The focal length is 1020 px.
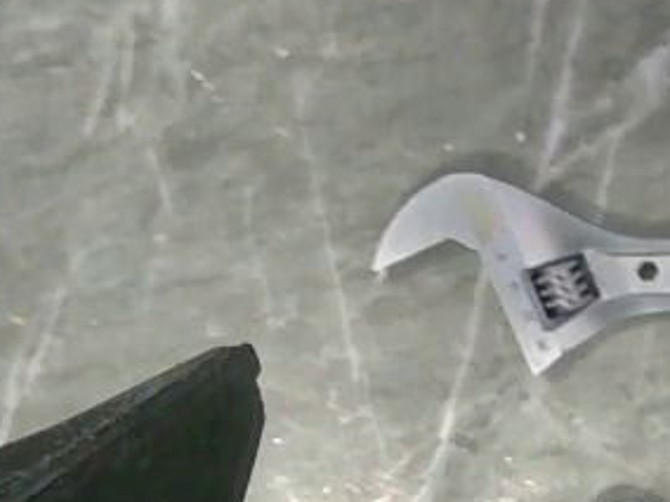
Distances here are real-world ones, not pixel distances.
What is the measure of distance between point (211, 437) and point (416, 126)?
200mm

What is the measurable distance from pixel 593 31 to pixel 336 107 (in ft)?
0.278

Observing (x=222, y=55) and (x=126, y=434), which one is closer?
(x=126, y=434)

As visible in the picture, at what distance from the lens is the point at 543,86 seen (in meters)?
0.319

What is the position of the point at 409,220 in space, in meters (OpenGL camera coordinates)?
(0.024, 0.009, -0.316)

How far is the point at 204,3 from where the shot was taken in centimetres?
33.4

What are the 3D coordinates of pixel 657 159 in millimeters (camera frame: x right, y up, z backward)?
(103, 30, -314)

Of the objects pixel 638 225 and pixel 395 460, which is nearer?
pixel 638 225

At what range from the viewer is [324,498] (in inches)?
13.51

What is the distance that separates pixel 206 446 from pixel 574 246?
0.194 m

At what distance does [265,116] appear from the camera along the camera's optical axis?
33.4 centimetres

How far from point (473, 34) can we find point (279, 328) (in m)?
0.112

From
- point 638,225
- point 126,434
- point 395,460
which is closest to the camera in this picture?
point 126,434

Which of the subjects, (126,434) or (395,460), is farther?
(395,460)

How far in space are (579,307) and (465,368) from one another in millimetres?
44

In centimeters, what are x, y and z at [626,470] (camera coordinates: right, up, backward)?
(9.6, -7.3, -32.6)

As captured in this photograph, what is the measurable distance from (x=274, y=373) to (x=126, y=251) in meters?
0.060

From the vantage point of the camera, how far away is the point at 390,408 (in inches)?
13.25

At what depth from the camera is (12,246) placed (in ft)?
1.153

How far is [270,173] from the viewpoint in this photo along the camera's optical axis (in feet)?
1.101

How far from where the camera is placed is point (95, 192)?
0.345 m

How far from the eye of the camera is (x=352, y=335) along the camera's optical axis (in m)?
0.336

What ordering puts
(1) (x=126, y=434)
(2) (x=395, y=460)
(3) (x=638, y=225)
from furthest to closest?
(2) (x=395, y=460)
(3) (x=638, y=225)
(1) (x=126, y=434)
